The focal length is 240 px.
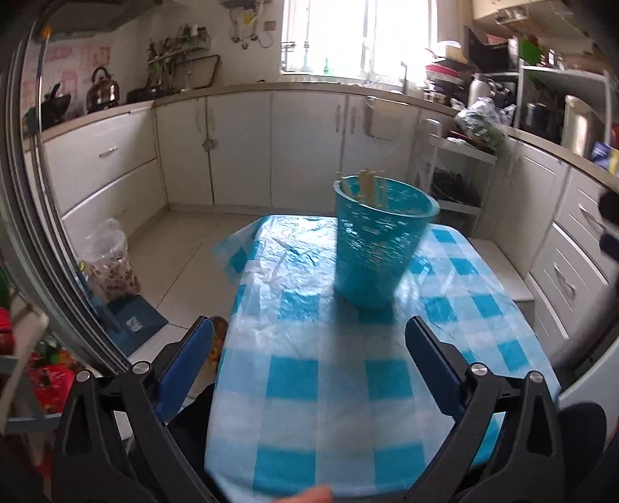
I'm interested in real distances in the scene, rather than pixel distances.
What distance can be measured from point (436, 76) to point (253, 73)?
4.139 ft

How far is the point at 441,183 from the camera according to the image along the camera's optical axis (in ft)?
3.405

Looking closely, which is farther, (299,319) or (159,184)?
(159,184)

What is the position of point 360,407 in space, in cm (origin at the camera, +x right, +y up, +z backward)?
(5.6, -16.7, -21.1)

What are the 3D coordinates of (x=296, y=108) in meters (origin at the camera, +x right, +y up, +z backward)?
(-0.059, 0.712, -1.038)

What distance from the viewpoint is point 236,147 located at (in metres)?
1.181

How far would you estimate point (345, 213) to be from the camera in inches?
10.88

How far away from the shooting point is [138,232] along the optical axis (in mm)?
1156

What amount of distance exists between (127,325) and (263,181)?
1.007 meters

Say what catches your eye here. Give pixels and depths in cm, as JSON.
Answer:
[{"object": "blue-and-white checked tablecloth", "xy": [341, 387], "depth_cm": 23.2}, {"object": "teal cup", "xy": [379, 248], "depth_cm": 26.6}]

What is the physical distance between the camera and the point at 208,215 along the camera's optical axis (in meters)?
1.429

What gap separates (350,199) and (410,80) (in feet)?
5.707

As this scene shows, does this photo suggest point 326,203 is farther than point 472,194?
Yes

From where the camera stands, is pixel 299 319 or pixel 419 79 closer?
pixel 299 319

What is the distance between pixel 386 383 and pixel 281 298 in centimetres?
18.6

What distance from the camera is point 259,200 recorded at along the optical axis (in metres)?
1.365

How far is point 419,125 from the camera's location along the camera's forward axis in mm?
1004

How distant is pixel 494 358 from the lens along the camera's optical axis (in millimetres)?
245
